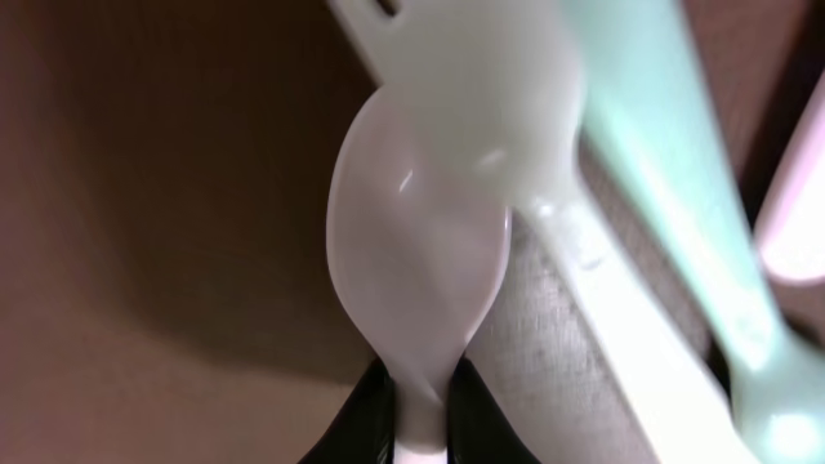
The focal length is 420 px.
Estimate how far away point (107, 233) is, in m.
0.082
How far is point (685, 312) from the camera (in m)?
0.088
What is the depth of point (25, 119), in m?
0.072
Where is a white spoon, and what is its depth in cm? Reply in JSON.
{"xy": [417, 233], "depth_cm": 7.6}
